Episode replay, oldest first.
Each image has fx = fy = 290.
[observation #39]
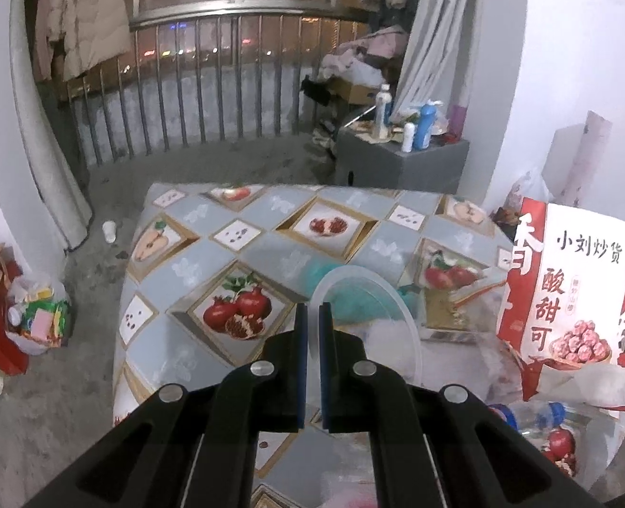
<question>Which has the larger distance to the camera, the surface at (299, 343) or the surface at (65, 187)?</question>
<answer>Probably the surface at (65, 187).</answer>
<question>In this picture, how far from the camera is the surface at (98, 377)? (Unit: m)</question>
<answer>Approximately 0.67 m.</answer>
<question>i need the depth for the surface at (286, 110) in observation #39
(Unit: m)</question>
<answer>Looks like 2.11 m.</answer>
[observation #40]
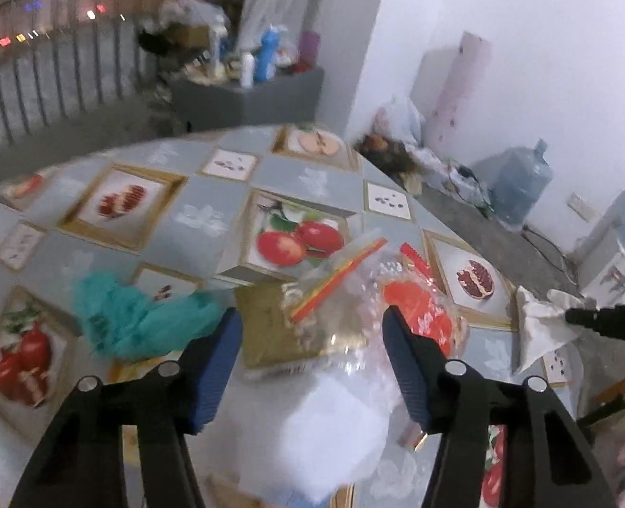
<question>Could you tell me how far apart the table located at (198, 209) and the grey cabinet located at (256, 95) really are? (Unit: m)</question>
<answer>0.66 m</answer>
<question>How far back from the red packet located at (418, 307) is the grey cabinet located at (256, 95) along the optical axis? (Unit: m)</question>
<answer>0.60 m behind.</answer>
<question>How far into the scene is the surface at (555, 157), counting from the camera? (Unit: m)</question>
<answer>Close to 1.07 m.</answer>
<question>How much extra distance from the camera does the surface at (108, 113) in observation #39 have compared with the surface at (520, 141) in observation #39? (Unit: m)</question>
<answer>0.47 m, approximately.</answer>
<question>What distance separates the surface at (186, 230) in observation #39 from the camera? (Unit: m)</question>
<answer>The camera is 0.45 m from the surface at (186, 230) in observation #39.</answer>
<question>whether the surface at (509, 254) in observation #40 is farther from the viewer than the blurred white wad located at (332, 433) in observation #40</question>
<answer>yes</answer>
